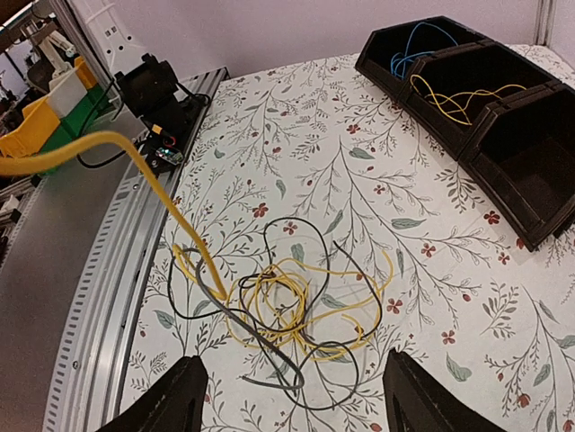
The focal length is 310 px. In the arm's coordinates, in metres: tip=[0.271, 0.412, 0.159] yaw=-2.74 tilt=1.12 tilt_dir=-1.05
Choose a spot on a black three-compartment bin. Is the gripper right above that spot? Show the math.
Black three-compartment bin: at (512, 139)
Going straight down, the gripper lands at: (339, 396)
Error right in the picture ≈ 0.223 m
Error up in the picture ≈ 0.205 m
Picture right, in the arm's axes = (cos(yaw), sin(yaw)) = (cos(-2.74), sin(-2.74)) = (-0.920, -0.391)
Picture up, in the arm's axes = (-sin(yaw), cos(yaw)) = (0.391, -0.920)
Move = error right × picture right + error up × picture up = 0.223 × (-0.920, -0.391) + 0.205 × (0.391, -0.920) = (-0.125, -0.276) m
Goal = tip + move = (0.271, 0.412) + (-0.125, -0.276) = (0.146, 0.136) m
Distance to move = √((-0.125)² + (-0.276)²) = 0.303 m
Lined up (within 0.02 m)? 0.303 ≥ 0.02, so no
